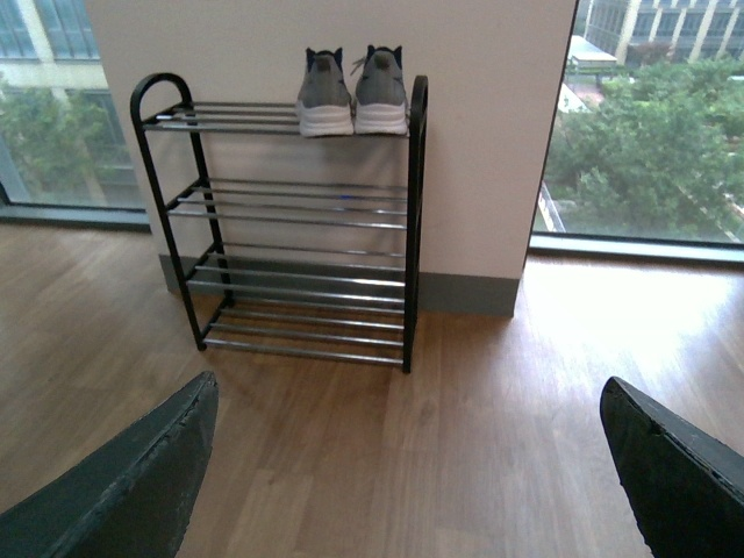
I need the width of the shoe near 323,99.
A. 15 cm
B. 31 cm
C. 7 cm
C. 7 cm
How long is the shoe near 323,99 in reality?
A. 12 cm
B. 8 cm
A. 12 cm
